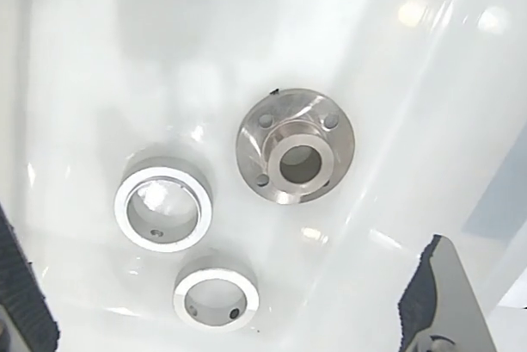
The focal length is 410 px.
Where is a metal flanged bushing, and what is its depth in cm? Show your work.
Pixel: (294, 145)
Edges: (236, 146), (354, 146)
Size in the image = 354 − 236 = 118 px
Real size ≈ 5.5 cm
Depth = focal length × real size ÷ size in the image = 410 × 5.5 ÷ 118 = 19.1 cm
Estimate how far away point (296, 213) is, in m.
0.22
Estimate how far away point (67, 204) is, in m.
0.22
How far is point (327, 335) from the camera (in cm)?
27.0
